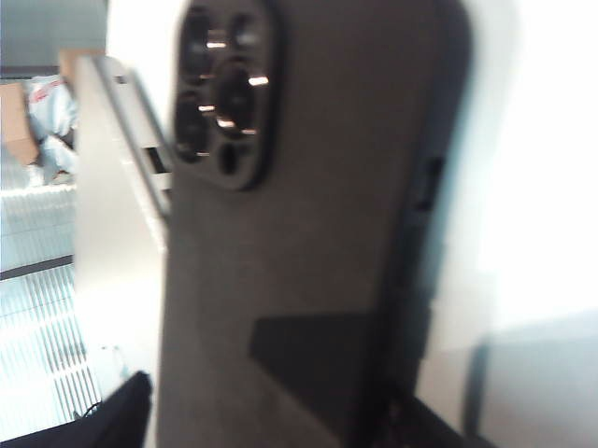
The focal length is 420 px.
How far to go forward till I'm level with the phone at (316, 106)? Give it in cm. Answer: 1.8 cm.
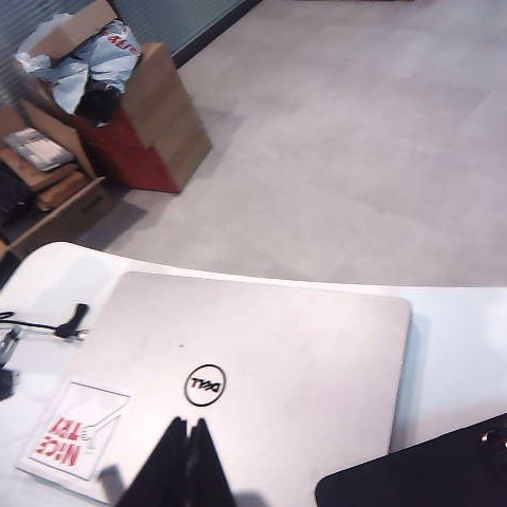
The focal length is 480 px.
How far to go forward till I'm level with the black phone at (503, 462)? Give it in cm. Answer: 14.1 cm.
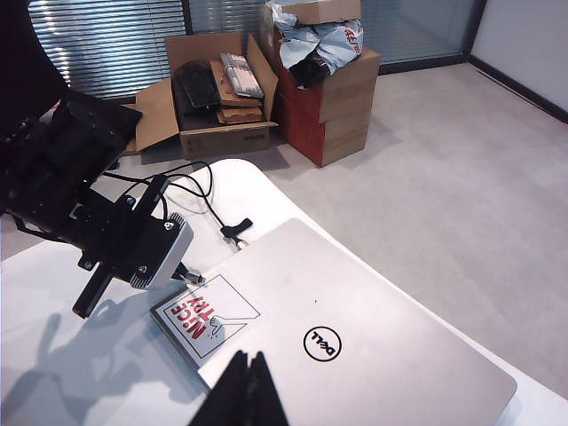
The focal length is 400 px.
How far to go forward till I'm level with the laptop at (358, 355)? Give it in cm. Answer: 21.8 cm.
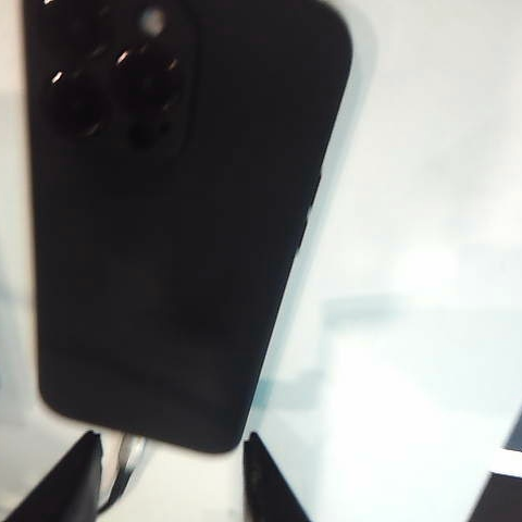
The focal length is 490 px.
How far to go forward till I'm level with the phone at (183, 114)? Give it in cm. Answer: 6.5 cm.
